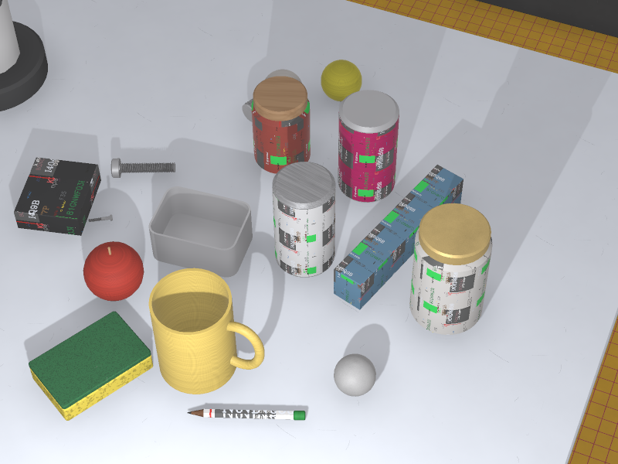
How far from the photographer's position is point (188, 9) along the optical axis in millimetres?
1695

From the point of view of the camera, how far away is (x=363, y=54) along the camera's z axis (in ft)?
5.370

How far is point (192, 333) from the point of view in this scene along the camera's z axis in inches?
48.54

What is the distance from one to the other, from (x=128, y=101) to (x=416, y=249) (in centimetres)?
47.9

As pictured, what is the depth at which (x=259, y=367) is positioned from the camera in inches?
52.47

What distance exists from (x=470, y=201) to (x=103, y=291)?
0.432 metres

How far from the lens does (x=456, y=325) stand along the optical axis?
1338mm

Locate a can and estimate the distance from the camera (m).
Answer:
(304, 219), 1.328 m

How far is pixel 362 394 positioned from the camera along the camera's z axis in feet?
4.239

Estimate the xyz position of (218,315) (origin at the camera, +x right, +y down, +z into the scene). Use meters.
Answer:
(-0.094, 0.086, 1.328)

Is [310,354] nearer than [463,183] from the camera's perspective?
Yes

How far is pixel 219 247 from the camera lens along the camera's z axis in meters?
1.432

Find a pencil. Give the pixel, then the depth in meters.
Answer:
(250,414), 1.287 meters

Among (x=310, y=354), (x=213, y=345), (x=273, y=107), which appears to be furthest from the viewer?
(x=273, y=107)

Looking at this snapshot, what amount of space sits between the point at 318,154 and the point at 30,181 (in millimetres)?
336

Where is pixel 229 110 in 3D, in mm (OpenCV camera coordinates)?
(-98, -148, 1574)

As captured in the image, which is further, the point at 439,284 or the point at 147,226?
the point at 147,226

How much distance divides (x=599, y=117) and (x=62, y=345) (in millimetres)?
700

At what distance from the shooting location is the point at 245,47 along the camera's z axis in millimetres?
1647
